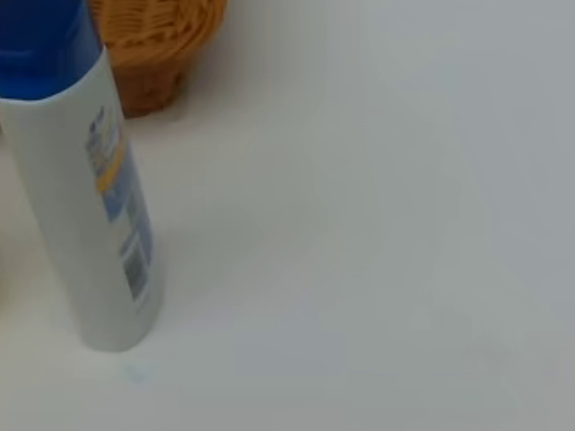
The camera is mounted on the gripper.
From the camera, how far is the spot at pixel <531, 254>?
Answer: Roughly 48.8 centimetres.
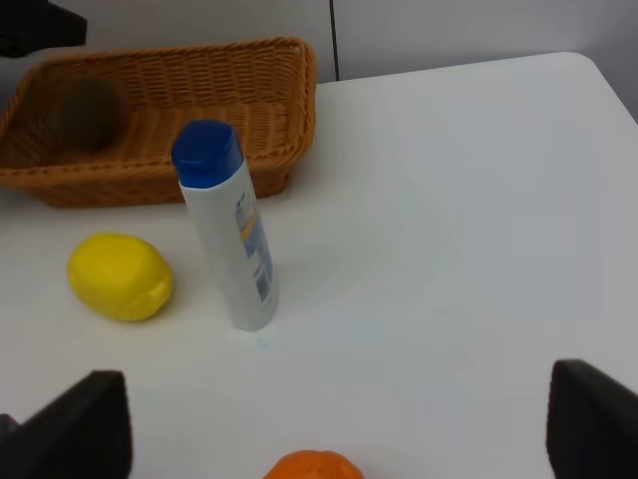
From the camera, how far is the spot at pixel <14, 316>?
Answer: Roughly 48.8 centimetres.
